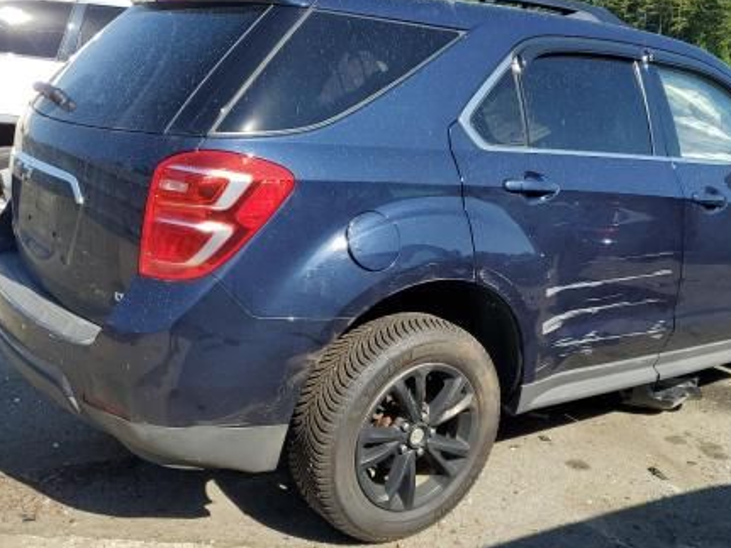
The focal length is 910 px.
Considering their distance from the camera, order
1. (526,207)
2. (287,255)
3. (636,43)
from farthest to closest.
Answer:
(636,43) > (526,207) > (287,255)

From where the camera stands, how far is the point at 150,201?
2654 millimetres

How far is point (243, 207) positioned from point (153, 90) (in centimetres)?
59

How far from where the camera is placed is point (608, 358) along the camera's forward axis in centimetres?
358

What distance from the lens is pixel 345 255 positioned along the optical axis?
2723 mm

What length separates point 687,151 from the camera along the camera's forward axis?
3.78 metres

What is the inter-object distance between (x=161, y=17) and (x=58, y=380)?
130 centimetres

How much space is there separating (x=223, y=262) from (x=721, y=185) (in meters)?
2.32

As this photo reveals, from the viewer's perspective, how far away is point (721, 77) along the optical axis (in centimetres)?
404

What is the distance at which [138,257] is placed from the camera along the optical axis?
268 cm

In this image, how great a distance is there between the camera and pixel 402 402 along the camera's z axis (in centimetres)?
303

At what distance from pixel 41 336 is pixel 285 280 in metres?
0.88

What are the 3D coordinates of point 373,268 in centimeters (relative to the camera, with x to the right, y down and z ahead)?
(3, -2, 277)

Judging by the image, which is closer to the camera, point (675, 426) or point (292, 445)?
point (292, 445)

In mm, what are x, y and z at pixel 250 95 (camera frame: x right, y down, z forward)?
(-340, -526, 2711)

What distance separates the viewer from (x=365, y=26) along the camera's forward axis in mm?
2968

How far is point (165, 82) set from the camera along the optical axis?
291 cm

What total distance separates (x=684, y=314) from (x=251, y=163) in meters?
2.09

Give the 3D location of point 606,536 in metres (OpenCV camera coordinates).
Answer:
(0.86, 0.94, 3.24)

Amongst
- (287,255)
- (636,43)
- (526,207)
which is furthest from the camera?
(636,43)

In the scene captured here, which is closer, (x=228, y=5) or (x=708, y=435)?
(x=228, y=5)

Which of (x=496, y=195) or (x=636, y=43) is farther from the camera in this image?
(x=636, y=43)

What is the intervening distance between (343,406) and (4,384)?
2.24 meters
